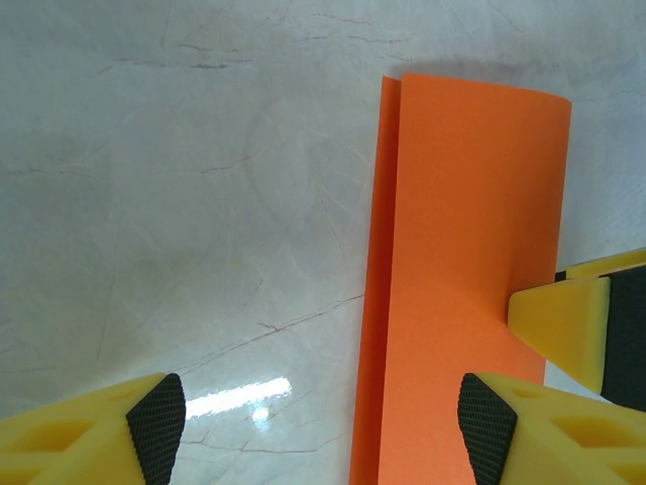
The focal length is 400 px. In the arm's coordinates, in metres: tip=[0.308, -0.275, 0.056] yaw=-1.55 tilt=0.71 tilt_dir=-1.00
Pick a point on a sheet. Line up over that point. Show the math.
Sheet: pixel (463, 253)
Going straight down, the gripper lands at: (248, 346)
Error right in the image ≈ 0.082 m
Error up in the image ≈ 0.024 m
Image right, in the arm's axes = (cos(yaw), sin(yaw)) = (cos(-1.55), sin(-1.55)) = (0.021, -1.000)
Image up, in the arm's axes = (-sin(yaw), cos(yaw)) = (1.000, 0.021)
Move = error right × image right + error up × image up = 0.082 × (0.021, -1.000) + 0.024 × (1.000, 0.021) = (0.026, -0.081) m
Target = tip + move = (0.308, -0.275) + (0.026, -0.081) = (0.334, -0.356) m
Length of the move = √(0.026² + (-0.081)²) = 0.085 m
Already lined up (within 0.02 m)? 0.085 ≥ 0.02, so no
